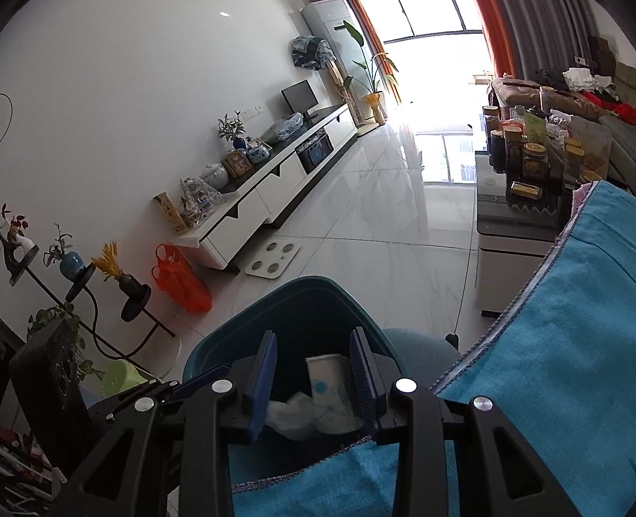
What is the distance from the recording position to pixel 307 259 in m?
1.39

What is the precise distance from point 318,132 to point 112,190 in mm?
1606

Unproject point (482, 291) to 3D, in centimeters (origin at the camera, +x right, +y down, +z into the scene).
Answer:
(48.9, 9.0, 66.4)

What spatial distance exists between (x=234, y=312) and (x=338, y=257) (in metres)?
0.61

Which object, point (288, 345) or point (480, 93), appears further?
point (480, 93)

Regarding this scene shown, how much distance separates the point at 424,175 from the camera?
1623mm

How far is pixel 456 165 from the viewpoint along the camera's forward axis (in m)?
1.58

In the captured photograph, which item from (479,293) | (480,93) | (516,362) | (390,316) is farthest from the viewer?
(480,93)

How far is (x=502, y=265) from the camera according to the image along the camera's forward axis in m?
0.57

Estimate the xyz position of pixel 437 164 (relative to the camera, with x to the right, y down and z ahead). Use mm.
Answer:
(859, -683, 1668)

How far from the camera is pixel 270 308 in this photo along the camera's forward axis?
282 millimetres

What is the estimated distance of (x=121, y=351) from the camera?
47.90 inches

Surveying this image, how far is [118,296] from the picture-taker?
121.6 centimetres

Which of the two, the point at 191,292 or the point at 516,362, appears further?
the point at 191,292

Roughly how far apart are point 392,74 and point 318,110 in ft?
3.87

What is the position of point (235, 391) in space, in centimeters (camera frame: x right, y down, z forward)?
(-2.6, 4.1, 7.2)

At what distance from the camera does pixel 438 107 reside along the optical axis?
2.62 metres

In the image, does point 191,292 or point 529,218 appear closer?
point 529,218

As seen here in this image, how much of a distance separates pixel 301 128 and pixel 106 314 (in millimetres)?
2006

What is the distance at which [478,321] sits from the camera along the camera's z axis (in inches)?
31.01

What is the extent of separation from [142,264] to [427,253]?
156.9cm

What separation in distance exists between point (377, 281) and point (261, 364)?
1059mm

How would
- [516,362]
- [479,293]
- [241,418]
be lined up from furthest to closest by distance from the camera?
[479,293] → [516,362] → [241,418]
